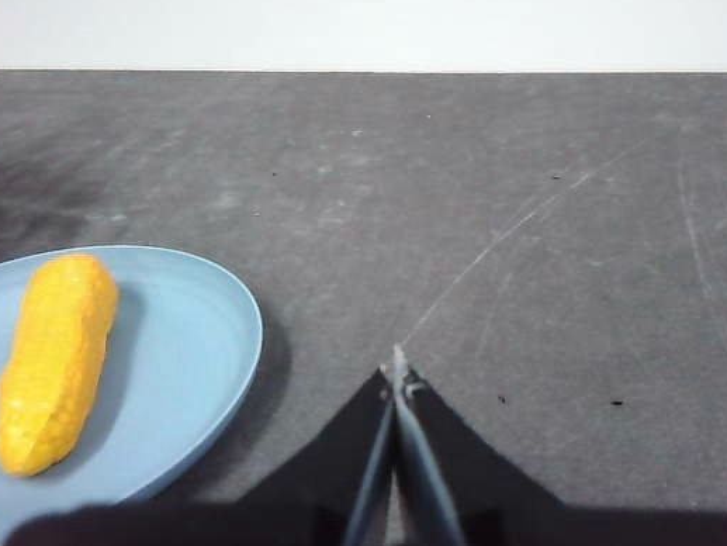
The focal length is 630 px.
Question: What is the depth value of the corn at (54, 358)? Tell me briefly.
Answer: In camera coordinates, the corn at (54, 358) has a depth of 27.7 centimeters.

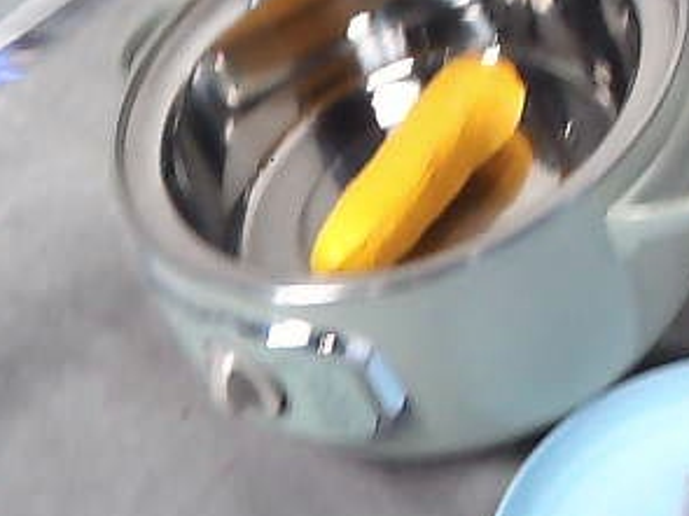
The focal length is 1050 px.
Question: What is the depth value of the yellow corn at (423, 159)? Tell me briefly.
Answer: In camera coordinates, the yellow corn at (423, 159) has a depth of 46.2 centimeters.

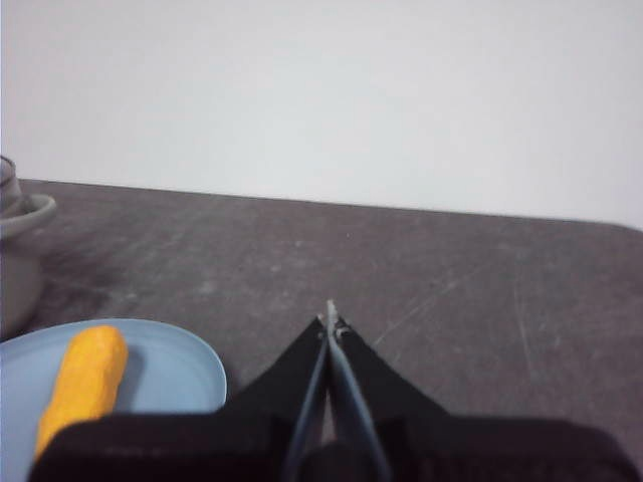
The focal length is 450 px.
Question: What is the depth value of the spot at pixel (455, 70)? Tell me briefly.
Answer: In camera coordinates, the spot at pixel (455, 70) has a depth of 67.5 centimeters.

